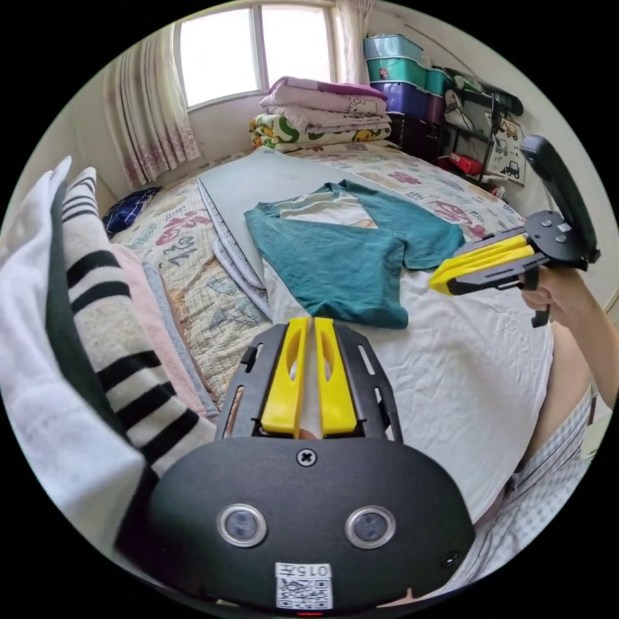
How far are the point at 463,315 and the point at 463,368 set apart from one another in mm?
98

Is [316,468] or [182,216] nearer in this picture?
[316,468]

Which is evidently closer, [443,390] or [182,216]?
[443,390]

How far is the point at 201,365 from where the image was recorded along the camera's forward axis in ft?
0.846

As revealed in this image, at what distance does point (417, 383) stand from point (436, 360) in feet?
0.160

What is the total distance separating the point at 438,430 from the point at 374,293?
21.6 cm

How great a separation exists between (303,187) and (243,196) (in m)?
0.211

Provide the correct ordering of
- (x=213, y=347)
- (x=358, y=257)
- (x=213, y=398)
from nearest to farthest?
1. (x=213, y=398)
2. (x=213, y=347)
3. (x=358, y=257)

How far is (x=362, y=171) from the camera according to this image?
654 mm

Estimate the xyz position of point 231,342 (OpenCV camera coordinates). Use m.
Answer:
(-0.131, 0.045, 0.281)

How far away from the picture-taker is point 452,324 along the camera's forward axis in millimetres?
245

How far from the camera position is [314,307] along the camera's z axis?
0.263m

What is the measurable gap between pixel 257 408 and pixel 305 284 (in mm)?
246

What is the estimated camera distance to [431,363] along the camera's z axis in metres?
0.219

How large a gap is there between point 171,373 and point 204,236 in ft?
1.477

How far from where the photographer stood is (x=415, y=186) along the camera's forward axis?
23.29 inches

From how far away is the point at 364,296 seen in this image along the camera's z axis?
0.877 ft

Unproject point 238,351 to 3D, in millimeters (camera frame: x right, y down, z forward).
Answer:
(-116, 57, 271)

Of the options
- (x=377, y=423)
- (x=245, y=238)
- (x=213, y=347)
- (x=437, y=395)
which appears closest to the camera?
(x=377, y=423)

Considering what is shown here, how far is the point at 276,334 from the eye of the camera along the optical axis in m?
0.104

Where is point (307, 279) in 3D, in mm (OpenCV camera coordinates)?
(-5, -60, 300)

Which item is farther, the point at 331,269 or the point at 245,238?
the point at 245,238

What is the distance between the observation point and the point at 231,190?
1.928 feet
